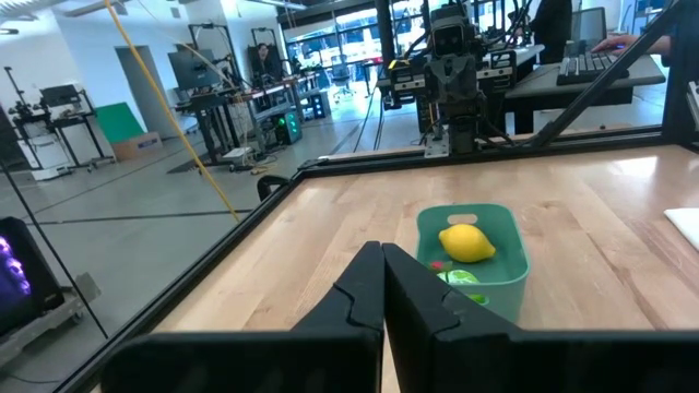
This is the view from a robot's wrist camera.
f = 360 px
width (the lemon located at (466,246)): 4.4cm
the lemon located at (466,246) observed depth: 38.8cm
